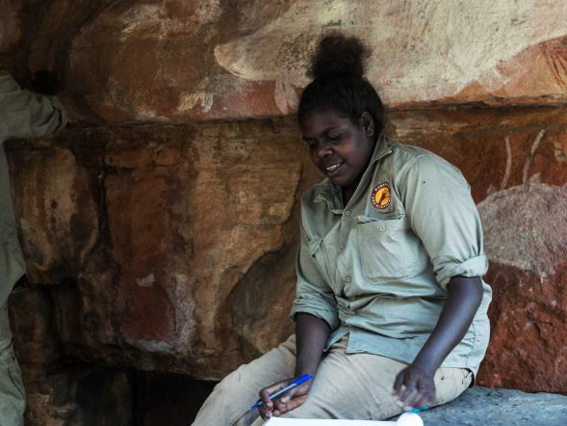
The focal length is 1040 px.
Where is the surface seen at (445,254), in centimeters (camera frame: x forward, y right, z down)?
(250, 38, 10)

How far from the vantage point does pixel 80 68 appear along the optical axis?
3.67 meters

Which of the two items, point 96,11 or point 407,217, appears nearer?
point 407,217

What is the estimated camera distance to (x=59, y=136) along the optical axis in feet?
13.0

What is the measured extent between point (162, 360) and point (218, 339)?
11.1 inches

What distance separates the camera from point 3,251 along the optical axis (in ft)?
11.3

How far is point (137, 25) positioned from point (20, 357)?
4.81ft

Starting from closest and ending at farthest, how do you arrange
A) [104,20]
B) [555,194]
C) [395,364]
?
[395,364], [555,194], [104,20]

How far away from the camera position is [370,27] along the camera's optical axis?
3152 mm

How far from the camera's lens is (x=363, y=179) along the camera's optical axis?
2666mm

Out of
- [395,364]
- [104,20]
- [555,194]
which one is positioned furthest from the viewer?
[104,20]

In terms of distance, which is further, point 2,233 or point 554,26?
point 2,233

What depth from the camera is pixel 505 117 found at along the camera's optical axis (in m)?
3.17

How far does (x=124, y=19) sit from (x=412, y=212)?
1485 mm

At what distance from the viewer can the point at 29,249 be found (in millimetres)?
4043

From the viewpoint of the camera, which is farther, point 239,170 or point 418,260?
point 239,170

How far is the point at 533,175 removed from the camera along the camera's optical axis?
309 cm

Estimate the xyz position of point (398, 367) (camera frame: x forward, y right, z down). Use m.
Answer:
(2.57, 0.28, 0.38)

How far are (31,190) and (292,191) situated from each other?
1086mm

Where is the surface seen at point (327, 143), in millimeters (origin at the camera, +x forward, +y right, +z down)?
(2638, 111, -176)

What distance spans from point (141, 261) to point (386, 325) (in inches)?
57.0

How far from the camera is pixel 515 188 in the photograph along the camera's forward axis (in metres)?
3.11

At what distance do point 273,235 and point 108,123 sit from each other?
0.73 metres
